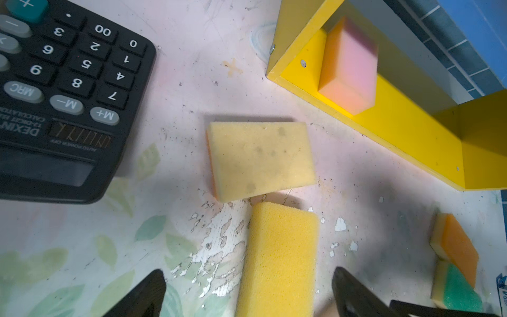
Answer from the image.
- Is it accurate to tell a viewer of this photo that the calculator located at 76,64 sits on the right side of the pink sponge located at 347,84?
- No.
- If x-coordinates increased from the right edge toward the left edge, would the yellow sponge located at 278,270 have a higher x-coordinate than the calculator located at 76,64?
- No.
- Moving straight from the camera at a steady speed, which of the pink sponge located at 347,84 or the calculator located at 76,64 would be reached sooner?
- The calculator.
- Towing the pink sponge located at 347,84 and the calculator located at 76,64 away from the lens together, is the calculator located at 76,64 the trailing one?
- Yes.
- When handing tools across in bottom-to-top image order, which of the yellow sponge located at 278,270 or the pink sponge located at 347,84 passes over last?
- The pink sponge.
